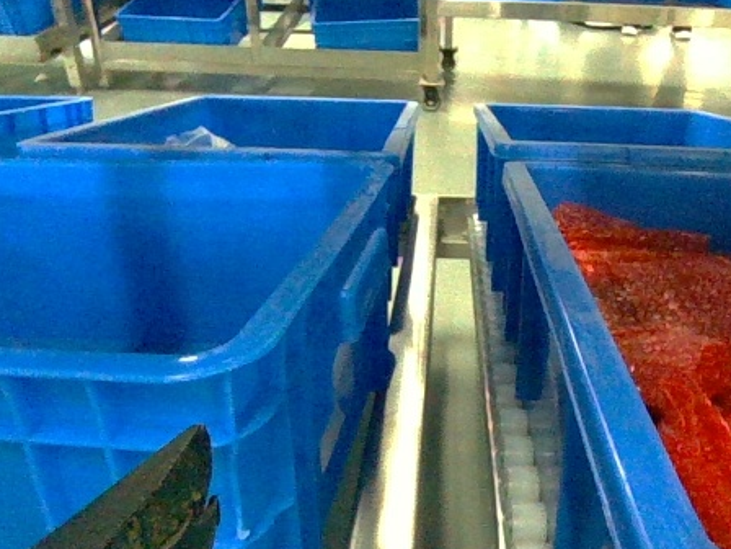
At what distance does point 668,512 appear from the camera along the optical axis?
16.2 cm

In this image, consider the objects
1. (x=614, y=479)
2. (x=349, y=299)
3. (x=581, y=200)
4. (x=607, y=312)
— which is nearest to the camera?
(x=614, y=479)

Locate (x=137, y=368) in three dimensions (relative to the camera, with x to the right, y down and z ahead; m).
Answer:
(-0.069, 0.029, 0.206)

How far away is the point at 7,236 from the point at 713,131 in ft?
2.87

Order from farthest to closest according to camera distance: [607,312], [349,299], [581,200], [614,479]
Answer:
[581,200] > [607,312] > [349,299] > [614,479]

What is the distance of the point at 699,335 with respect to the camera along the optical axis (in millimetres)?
382

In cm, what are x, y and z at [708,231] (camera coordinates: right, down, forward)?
(31.6, -4.0, 58.0)

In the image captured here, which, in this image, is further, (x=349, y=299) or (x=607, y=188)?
(x=607, y=188)

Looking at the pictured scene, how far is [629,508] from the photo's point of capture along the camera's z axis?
0.17 meters

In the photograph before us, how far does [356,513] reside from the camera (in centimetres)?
41.2

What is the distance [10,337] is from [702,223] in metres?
0.63

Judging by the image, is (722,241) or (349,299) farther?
(722,241)

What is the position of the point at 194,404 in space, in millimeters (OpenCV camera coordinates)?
(-54, 42, 214)

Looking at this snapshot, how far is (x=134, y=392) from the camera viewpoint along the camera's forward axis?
0.21 meters

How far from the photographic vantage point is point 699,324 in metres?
0.43

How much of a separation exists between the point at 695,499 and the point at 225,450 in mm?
187

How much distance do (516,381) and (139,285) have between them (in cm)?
32.2

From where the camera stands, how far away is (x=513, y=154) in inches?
23.20

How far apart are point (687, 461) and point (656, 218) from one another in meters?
0.36

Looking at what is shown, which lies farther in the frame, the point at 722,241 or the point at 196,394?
the point at 722,241

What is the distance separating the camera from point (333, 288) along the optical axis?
1.033 feet

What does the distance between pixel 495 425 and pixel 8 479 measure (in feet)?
1.12

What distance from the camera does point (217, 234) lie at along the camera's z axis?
1.768 feet
